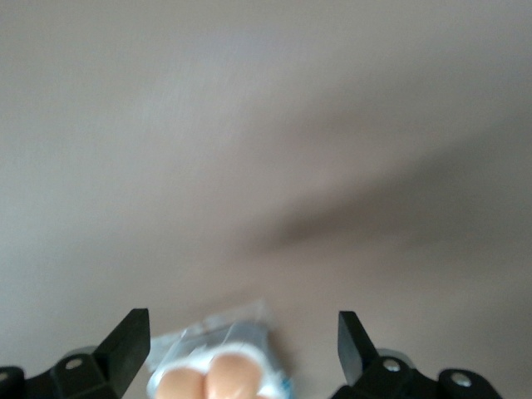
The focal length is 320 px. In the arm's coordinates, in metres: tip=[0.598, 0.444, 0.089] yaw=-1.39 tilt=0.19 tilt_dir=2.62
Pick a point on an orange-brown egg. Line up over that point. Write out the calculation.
Orange-brown egg: pixel (233, 377)
Going straight down, the gripper lands at: (267, 247)
Gap right in the image ≈ -0.021 m
Gap up in the image ≈ -0.089 m
Image right, in the arm's axes = (cos(yaw), sin(yaw)) = (cos(-1.39), sin(-1.39)) = (0.180, -0.984)
Image up, in the arm's axes = (-sin(yaw), cos(yaw)) = (0.984, 0.180)
Move = gap right * image right + gap up * image up = -0.021 * (0.180, -0.984) + (-0.089) * (0.984, 0.180) = (-0.091, 0.005) m
Target = tip + move = (0.598, 0.444) + (-0.091, 0.005) = (0.507, 0.449) m
Length of the move = sqrt((-0.091)^2 + 0.005^2) = 0.091 m
Lined up before moving (within 0.02 m)? 0.091 >= 0.02, so no
